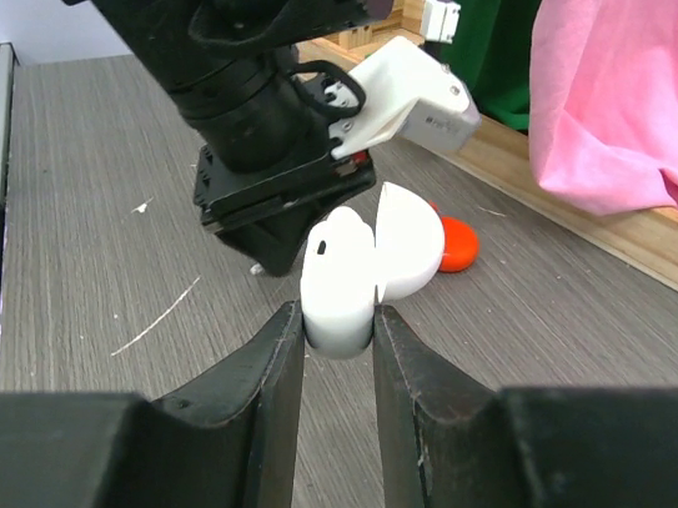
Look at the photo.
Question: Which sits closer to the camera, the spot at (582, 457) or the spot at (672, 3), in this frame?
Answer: The spot at (582, 457) is closer.

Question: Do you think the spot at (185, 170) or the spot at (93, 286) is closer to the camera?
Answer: The spot at (93, 286) is closer to the camera.

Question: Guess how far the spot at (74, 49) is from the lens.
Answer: I'd estimate 24.9 in.

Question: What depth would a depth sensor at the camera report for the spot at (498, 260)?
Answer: It's roughly 14.7 in from the lens.

